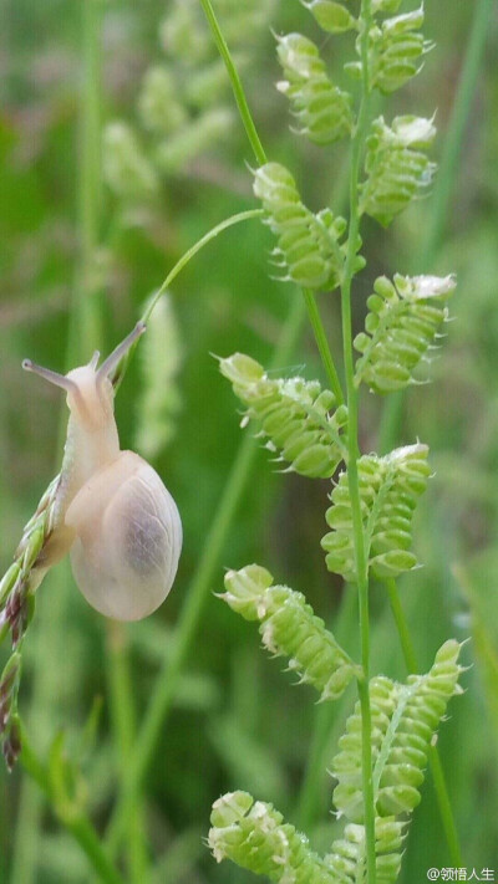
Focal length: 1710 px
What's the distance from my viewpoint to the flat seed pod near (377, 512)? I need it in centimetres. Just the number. 14.3
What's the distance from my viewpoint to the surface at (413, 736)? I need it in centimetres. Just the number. 14.5
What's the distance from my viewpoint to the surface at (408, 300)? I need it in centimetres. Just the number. 14.0
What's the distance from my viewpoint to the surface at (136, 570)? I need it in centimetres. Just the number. 16.8
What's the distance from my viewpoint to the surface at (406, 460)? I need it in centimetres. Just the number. 14.3
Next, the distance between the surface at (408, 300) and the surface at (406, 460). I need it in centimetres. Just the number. 1.4
